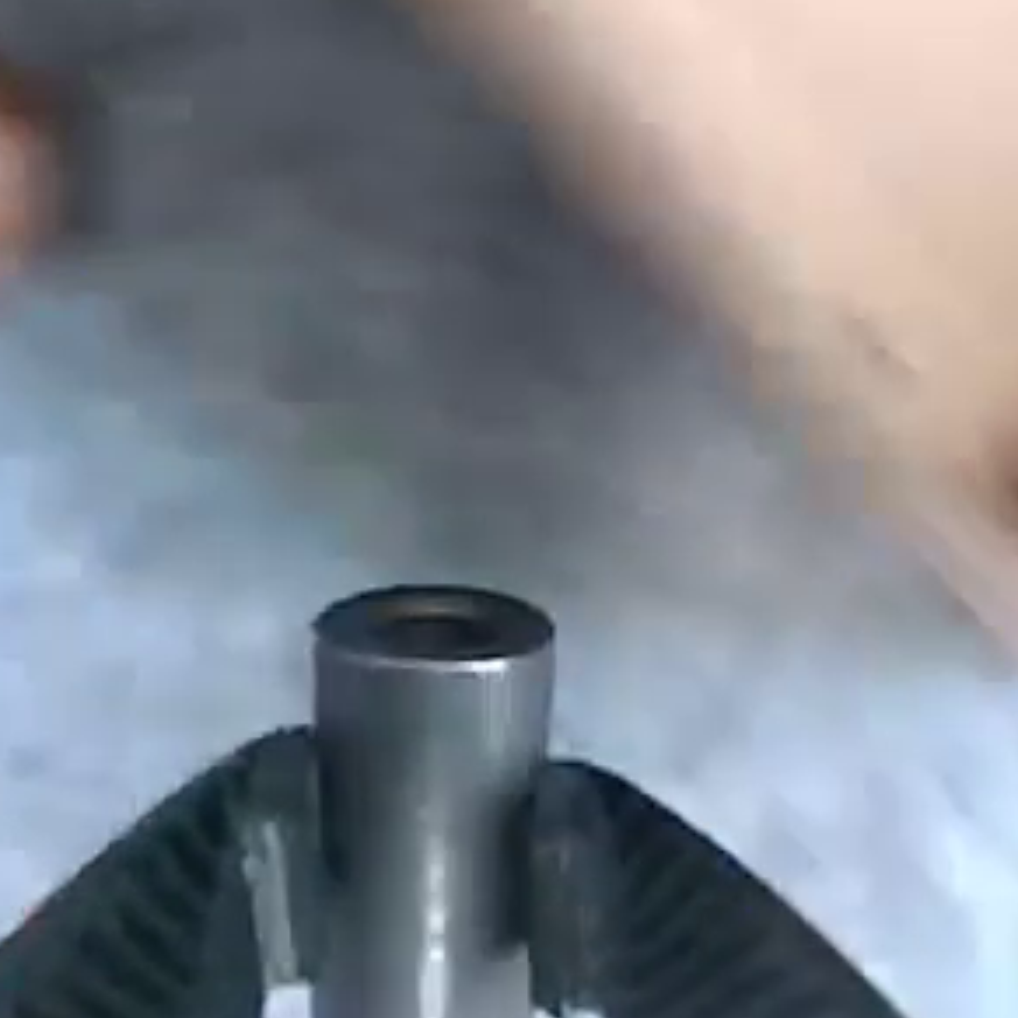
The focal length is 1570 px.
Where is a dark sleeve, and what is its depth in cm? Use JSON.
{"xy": [428, 848], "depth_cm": 11.4}
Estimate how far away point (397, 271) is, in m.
0.138
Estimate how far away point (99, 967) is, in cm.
9.8
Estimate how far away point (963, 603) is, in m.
0.153
